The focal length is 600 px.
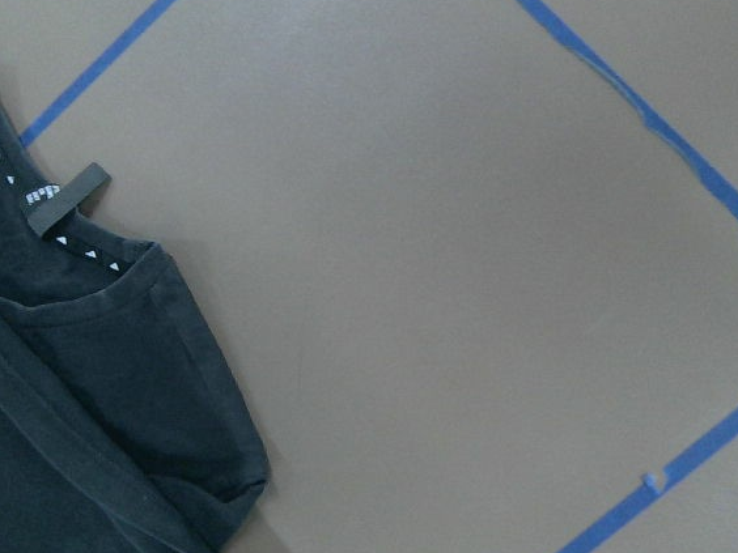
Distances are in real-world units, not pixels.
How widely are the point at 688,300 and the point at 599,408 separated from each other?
2.85 inches

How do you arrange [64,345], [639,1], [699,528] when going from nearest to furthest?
[699,528]
[639,1]
[64,345]

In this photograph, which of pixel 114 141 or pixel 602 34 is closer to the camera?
pixel 602 34

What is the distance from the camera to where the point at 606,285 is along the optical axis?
32.3cm

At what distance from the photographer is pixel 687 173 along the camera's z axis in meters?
0.321

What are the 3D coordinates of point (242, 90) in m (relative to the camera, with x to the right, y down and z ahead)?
(-0.076, -0.112, 0.362)

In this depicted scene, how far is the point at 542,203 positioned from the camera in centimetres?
33.1

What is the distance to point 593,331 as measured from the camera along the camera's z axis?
322 millimetres

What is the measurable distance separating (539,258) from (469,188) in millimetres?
54

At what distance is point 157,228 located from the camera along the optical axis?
365mm

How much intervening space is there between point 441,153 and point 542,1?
10.1 centimetres

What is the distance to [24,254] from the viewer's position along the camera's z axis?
376 millimetres

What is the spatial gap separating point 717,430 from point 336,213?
0.229m

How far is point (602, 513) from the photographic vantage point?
314mm

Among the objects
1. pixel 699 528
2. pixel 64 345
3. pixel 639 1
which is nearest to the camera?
pixel 699 528

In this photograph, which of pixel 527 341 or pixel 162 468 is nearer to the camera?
pixel 527 341

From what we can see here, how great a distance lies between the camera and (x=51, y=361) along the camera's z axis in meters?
0.369

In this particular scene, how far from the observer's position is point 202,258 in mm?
359

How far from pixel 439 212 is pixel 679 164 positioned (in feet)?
0.420

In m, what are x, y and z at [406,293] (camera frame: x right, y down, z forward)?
(0.021, 0.009, 0.338)

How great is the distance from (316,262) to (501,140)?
0.409ft

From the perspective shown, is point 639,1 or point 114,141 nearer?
point 639,1

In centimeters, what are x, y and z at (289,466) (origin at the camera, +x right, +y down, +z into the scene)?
(-4.5, 10.7, 34.1)
